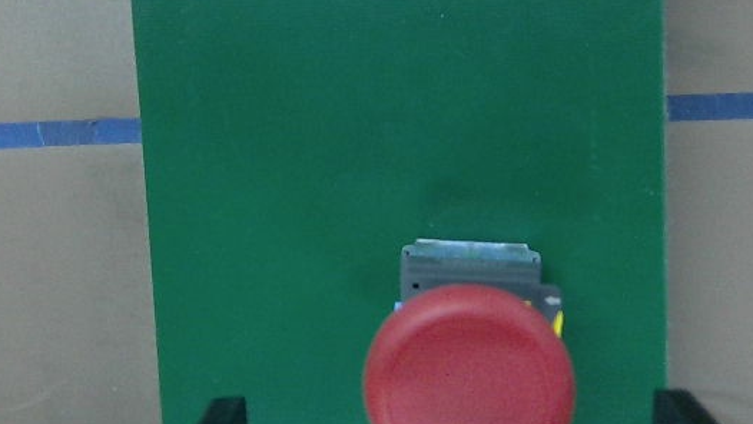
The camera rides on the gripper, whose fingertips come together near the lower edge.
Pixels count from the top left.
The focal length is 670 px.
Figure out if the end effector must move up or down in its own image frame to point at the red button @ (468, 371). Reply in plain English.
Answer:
Up from the camera's view.
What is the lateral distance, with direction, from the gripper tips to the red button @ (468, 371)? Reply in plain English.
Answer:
5 millimetres to the right.
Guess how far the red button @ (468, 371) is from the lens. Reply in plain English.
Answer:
That's 152 millimetres.
